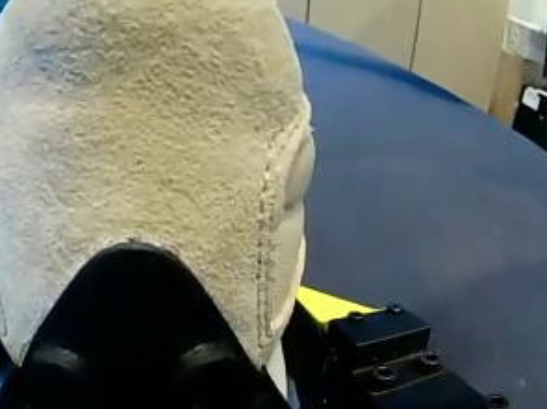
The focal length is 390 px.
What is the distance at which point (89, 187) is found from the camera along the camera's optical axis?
2.69 inches

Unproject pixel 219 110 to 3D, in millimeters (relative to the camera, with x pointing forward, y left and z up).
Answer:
(75, 10, 19)

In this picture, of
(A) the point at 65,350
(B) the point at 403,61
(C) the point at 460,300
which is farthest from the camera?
(B) the point at 403,61

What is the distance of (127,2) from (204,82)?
22 millimetres

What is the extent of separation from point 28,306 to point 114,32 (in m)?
0.059

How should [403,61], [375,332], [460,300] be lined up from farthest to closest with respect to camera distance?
[403,61]
[460,300]
[375,332]

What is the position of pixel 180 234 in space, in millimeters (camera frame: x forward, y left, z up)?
(75, 18, -6)

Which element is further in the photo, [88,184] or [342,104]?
[342,104]

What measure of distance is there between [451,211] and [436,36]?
2558 millimetres

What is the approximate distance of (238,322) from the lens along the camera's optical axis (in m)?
0.082

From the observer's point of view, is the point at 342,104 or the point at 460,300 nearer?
the point at 460,300

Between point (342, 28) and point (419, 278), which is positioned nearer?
point (419, 278)

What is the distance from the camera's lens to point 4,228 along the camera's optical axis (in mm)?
66

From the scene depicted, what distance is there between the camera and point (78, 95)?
2.57 inches

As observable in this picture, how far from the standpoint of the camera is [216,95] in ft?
0.243

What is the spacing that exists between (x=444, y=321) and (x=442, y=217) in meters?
0.088

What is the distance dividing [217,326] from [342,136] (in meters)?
0.261

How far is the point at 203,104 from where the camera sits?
73mm

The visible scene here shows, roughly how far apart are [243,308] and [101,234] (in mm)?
34

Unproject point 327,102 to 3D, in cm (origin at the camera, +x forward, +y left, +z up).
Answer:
(38.4, -5.7, 9.8)

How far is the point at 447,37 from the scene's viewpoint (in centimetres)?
233.7

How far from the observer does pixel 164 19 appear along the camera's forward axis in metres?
0.066

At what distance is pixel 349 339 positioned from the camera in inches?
3.52
